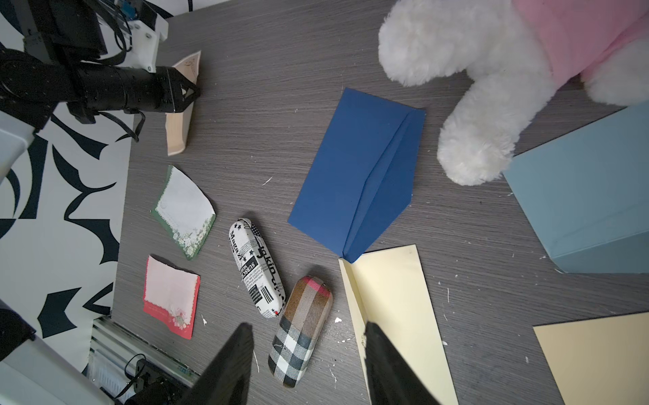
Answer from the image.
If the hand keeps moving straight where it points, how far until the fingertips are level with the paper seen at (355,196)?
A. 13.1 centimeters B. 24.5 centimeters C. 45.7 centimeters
B
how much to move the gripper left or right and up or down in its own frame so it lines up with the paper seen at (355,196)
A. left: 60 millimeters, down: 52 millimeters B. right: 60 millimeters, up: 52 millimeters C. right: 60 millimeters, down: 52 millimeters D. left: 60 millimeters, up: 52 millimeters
C
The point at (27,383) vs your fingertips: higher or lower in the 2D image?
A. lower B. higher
A
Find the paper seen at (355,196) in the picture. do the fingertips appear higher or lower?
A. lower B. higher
A
